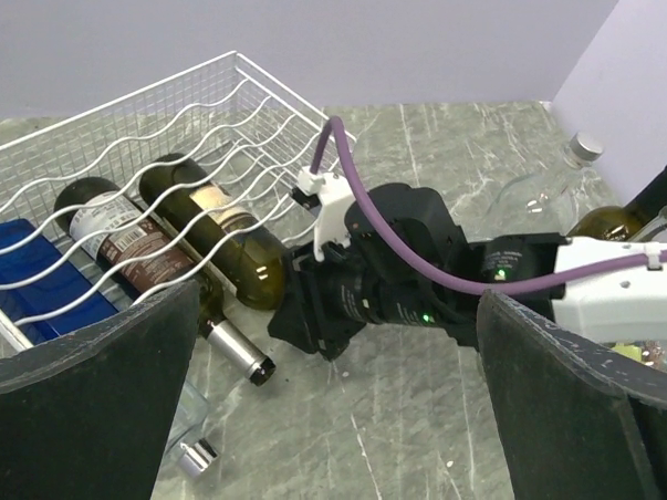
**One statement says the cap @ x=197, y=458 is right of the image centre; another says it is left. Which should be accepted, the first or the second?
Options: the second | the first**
the second

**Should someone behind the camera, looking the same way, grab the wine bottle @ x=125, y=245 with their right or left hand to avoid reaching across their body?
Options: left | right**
left

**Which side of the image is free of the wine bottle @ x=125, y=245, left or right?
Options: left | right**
right

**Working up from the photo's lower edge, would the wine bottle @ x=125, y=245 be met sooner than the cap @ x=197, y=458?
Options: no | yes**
no

